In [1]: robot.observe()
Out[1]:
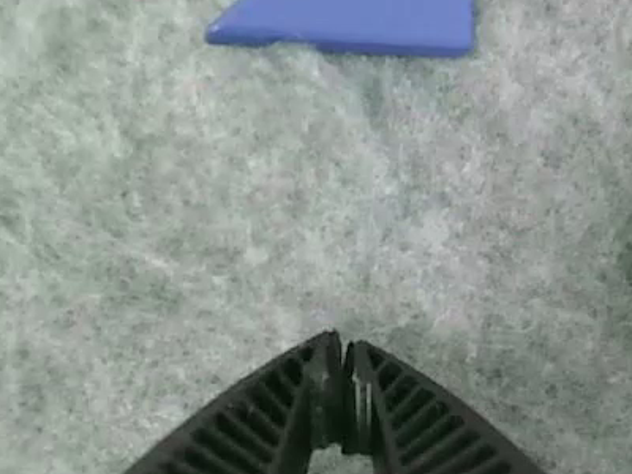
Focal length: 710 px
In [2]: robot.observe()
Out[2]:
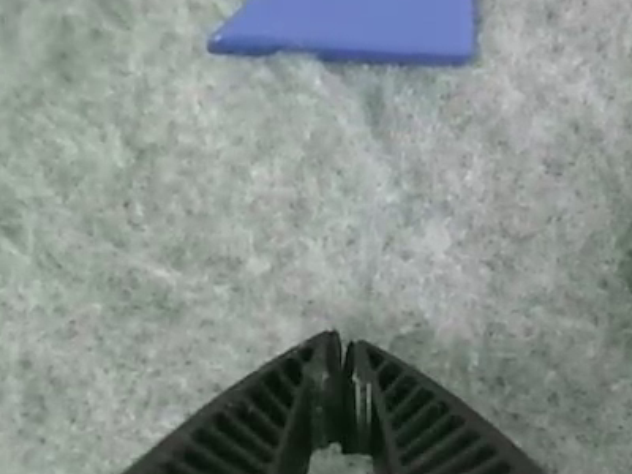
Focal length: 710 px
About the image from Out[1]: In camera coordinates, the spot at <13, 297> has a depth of 13 cm.
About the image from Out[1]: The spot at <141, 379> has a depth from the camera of 13 cm.
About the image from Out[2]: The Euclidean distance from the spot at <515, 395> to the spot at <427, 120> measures 6 cm.
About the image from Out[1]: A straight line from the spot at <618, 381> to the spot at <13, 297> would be 11 cm long.
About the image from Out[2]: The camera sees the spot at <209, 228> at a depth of 13 cm.
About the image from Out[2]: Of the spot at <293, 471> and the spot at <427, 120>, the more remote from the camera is the spot at <427, 120>.
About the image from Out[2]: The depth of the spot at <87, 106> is 13 cm.
